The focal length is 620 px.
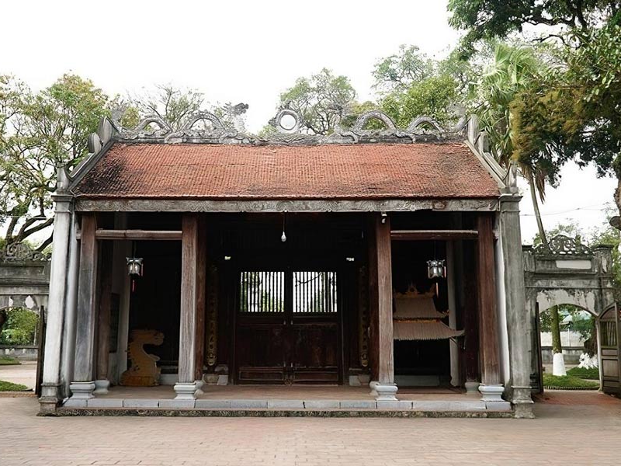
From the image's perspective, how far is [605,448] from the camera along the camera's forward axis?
7421 millimetres

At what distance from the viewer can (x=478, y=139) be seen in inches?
488

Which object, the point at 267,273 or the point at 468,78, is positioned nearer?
the point at 267,273

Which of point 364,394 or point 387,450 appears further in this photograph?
point 364,394

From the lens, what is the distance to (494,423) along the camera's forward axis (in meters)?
9.44

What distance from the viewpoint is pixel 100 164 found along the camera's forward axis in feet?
38.5

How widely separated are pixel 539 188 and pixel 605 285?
19.5ft

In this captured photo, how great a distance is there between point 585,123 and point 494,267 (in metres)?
4.79

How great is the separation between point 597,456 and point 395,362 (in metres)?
6.92

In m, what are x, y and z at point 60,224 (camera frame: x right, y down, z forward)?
(-4.22, -0.14, 10.37)

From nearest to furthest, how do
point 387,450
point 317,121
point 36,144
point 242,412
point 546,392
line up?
point 387,450
point 242,412
point 546,392
point 36,144
point 317,121

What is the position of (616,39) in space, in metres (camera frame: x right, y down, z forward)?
(4.86, -3.08, 9.90)

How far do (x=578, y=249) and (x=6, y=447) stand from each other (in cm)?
1132

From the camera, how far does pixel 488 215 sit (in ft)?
35.5

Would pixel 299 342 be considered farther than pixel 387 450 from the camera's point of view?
Yes

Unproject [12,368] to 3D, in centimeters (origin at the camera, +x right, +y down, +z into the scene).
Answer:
(-1225, 556, 2521)

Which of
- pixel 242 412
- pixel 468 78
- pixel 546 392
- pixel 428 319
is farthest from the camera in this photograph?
pixel 468 78

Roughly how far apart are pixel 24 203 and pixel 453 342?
12.4m

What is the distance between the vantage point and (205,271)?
475 inches

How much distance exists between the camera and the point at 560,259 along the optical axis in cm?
1329

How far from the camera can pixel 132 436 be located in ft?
26.2

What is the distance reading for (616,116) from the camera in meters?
12.6

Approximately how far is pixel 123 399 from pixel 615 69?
957 centimetres
